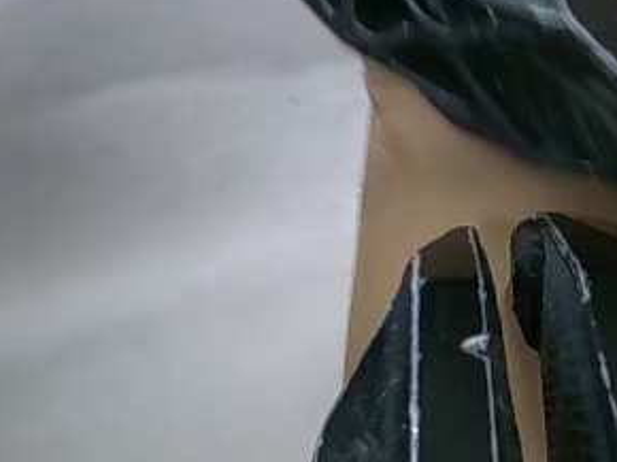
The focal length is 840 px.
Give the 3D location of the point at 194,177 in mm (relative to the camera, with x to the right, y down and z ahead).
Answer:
(-28, -14, 216)

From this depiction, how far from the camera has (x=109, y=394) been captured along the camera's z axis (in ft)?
0.596

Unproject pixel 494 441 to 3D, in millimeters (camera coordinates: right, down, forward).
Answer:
(14, 16, 63)

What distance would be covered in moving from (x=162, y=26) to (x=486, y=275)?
205 millimetres

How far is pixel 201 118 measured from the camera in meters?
0.229

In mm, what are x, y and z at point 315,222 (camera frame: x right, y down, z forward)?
(2, -2, 196)

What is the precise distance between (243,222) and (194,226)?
0.012 m

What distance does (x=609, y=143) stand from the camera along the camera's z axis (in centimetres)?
7.7

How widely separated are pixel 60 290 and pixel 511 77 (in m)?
0.146

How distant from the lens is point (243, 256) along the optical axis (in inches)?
7.70

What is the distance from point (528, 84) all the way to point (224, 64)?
0.169 m

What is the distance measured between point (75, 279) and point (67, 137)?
5.2 cm

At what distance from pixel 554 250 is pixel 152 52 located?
0.642 ft

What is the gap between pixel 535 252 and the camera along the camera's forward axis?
8.2 cm

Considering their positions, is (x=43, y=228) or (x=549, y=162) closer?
(x=549, y=162)

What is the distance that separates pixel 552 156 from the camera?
8.5cm

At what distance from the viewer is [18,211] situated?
0.224m

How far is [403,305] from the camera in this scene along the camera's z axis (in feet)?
0.248

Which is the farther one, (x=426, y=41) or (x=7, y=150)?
(x=7, y=150)

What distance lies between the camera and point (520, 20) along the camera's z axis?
7.7cm

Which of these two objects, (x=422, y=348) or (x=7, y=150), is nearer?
(x=422, y=348)
